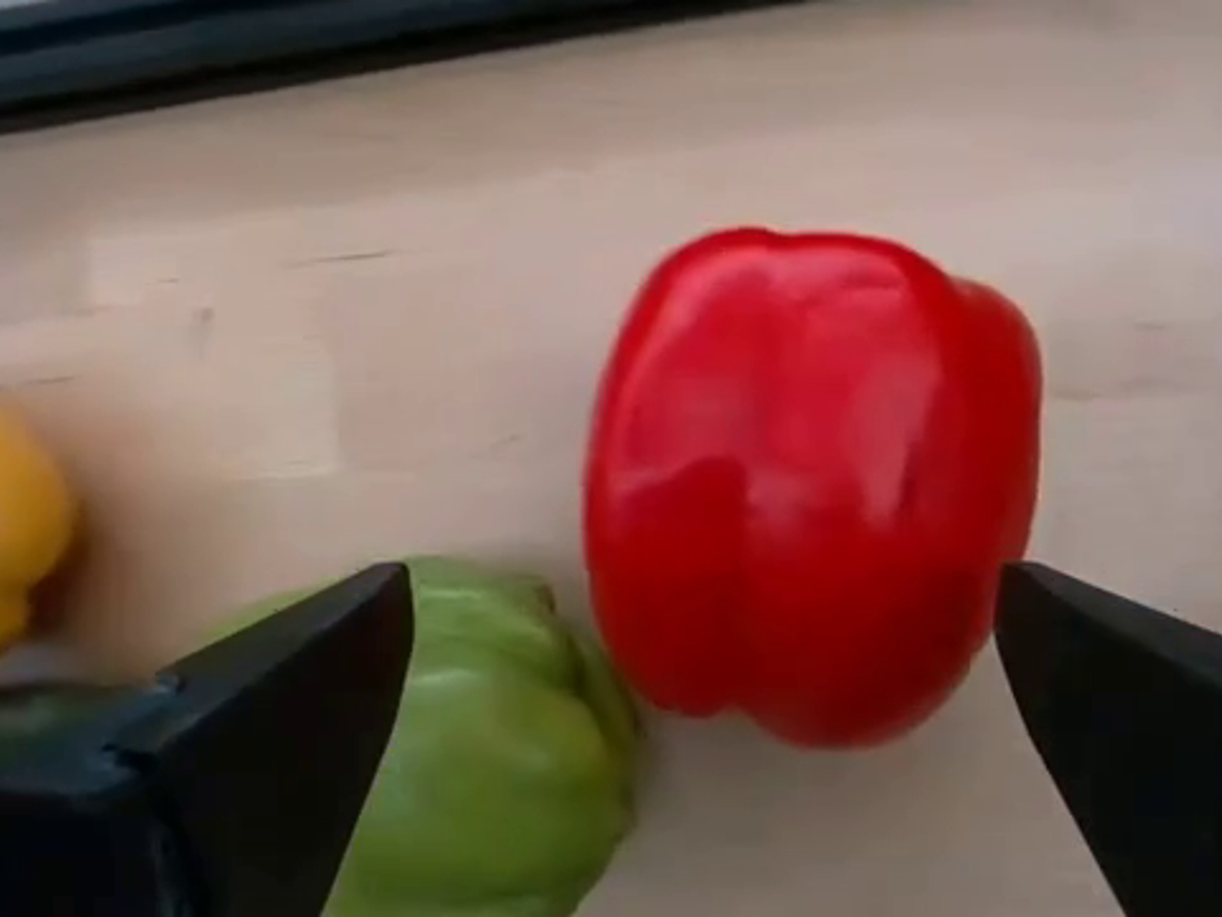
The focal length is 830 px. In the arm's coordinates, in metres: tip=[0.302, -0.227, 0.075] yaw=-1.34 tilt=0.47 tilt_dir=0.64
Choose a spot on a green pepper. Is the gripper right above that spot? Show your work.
Green pepper: pixel (477, 750)
Going straight down, the gripper lands at: (734, 586)
Offset right in the image ≈ -0.044 m
Offset up in the image ≈ -0.028 m
Image right, in the arm's axes = (cos(yaw), sin(yaw)) = (cos(-1.34), sin(-1.34)) = (0.229, -0.973)
Image up, in the arm's axes = (-sin(yaw), cos(yaw)) = (0.973, 0.229)
Move = offset right × image right + offset up × image up = -0.044 × (0.229, -0.973) + (-0.028) × (0.973, 0.229) = (-0.037, 0.036) m
Goal = tip + move = (0.302, -0.227) + (-0.037, 0.036) = (0.265, -0.191) m
Distance to move = √((-0.037)² + 0.036²) = 0.052 m
Lined up (within 0.02 m)? 0.052 ≥ 0.02, so no
